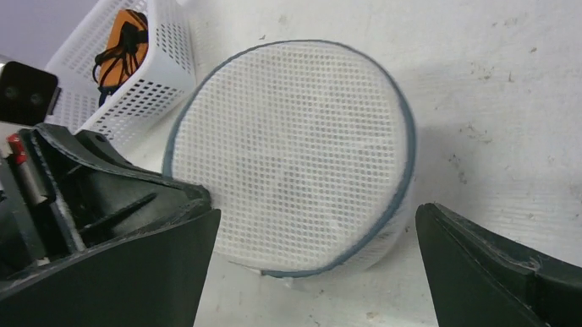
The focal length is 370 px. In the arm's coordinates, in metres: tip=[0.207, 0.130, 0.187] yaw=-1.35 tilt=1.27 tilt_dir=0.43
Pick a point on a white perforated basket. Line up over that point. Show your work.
White perforated basket: at (161, 82)
Going straight down, the gripper lands at: (450, 246)
Gap right in the picture ≈ -0.355 m
Gap up in the picture ≈ 0.244 m
Picture right, in the arm's axes = (cos(yaw), sin(yaw)) = (cos(-1.35), sin(-1.35)) = (0.219, -0.976)
Picture up, in the arm's axes = (-sin(yaw), cos(yaw)) = (0.976, 0.219)
Move = gap right * picture right + gap up * picture up = -0.355 * (0.219, -0.976) + 0.244 * (0.976, 0.219) = (0.160, 0.400) m
New position = tip + move = (0.207, 0.130) + (0.160, 0.400) = (0.367, 0.530) m
Distance to move = sqrt(0.160^2 + 0.400^2) = 0.431 m
Already lined up (within 0.02 m)? 0.431 >= 0.02, so no
